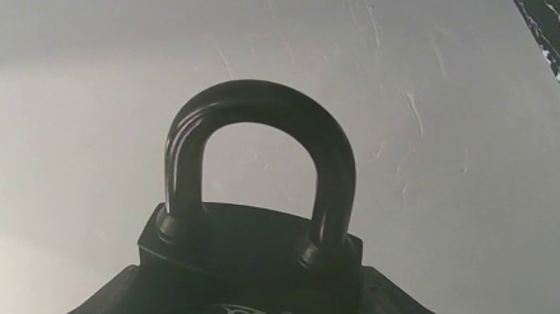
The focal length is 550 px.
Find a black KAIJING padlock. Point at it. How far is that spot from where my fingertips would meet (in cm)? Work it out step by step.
Where the fingertips would meet: pixel (231, 272), depth ≈ 14.9 cm
Black KAIJING padlock: pixel (257, 263), depth ≈ 13.2 cm
Forward = object depth - fingertip depth = 13.2 - 14.9 = -1.7 cm
Right of the fingertips ≈ 0.7 cm
Down from the fingertips ≈ -0.4 cm
Distance = √(forward² + right² + down²) = √((-1.7)² + 0.7² + (-0.4)²) = 1.9 cm
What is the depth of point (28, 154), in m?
0.705
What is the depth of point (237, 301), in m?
0.131
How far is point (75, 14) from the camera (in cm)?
69.0
